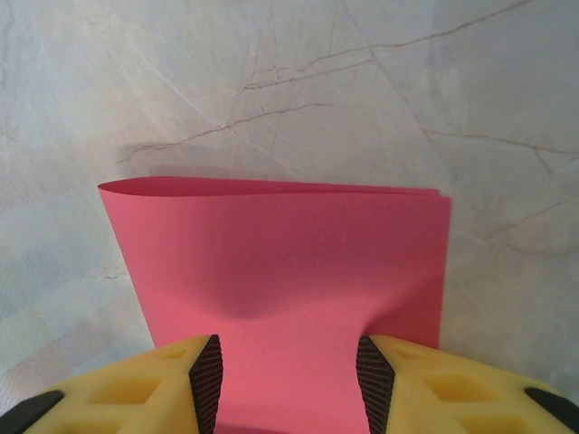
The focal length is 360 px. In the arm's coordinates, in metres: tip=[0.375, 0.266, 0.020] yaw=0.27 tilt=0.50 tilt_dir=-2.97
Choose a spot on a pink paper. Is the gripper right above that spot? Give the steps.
Pink paper: at (290, 270)
Spot straight below the gripper: (301, 338)
Error right in the image ≈ -0.001 m
Error up in the image ≈ 0.022 m
Image right, in the arm's axes = (cos(yaw), sin(yaw)) = (cos(0.27), sin(0.27)) = (0.964, 0.267)
Image up, in the arm's axes = (-sin(yaw), cos(yaw)) = (-0.267, 0.964)
Move = error right * image right + error up * image up = -0.001 * (0.964, 0.267) + 0.022 * (-0.267, 0.964) = (-0.007, 0.021) m
Goal = tip + move = (0.375, 0.266) + (-0.007, 0.021) = (0.368, 0.287) m
Length of the move = sqrt((-0.007)^2 + 0.021^2) = 0.022 m
Lined up (within 0.02 m)? 0.022 >= 0.02, so no
